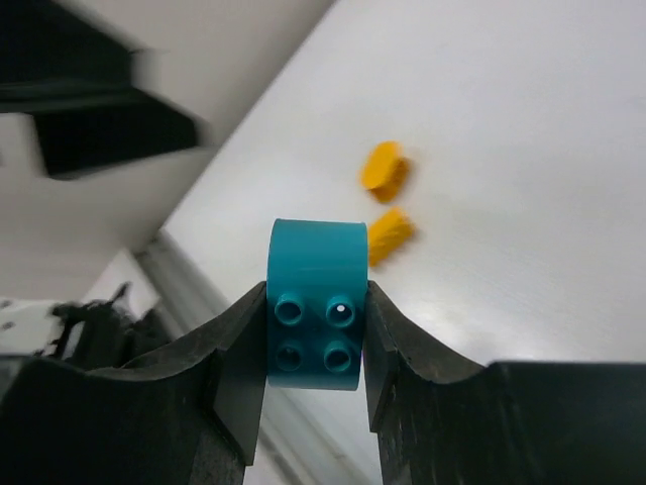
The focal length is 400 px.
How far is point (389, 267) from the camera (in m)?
0.40
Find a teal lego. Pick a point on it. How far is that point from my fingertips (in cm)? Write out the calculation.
Where the fingertips would meet: at (316, 290), depth ≈ 14.9 cm
Teal lego: at (317, 268), depth ≈ 12.4 cm
Forward = object depth − fingertip depth = 12.4 − 14.9 = -2.5 cm
Right of the fingertips ≈ 0.1 cm
Down from the fingertips ≈ -1.0 cm
Total distance = √(forward² + right² + down²) = √((-2.5)² + 0.1² + (-1.0)²) = 2.7 cm
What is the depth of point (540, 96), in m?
0.40
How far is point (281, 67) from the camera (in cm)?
77.6
